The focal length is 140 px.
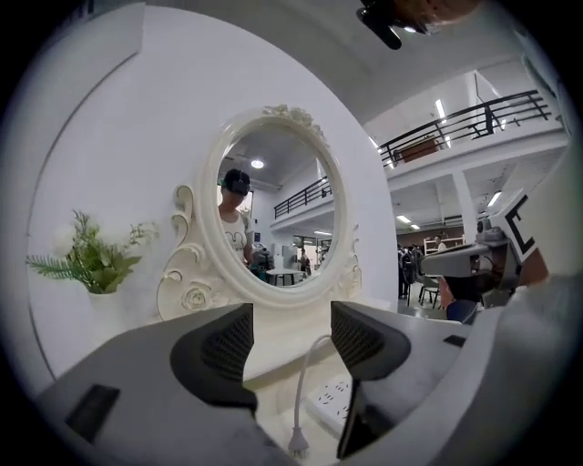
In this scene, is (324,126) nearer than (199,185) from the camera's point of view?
No

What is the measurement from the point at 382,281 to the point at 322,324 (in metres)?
0.558

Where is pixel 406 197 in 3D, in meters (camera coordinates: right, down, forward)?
(2.889, -0.896, 2.784)

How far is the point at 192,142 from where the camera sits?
0.262 meters

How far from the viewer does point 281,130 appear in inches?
17.53

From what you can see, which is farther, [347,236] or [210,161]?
[347,236]

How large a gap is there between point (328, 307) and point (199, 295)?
385 millimetres

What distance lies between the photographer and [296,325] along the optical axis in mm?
338

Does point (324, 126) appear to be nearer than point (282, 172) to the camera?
No

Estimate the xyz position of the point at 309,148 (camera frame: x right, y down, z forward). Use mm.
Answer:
(76, -360, 525)

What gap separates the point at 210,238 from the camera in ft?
0.856

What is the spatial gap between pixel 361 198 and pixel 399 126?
14.724 ft

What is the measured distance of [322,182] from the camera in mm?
550

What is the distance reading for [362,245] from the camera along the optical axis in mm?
584

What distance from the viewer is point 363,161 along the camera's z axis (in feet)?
2.575

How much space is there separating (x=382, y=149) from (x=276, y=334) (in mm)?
4478

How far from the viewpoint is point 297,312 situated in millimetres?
354
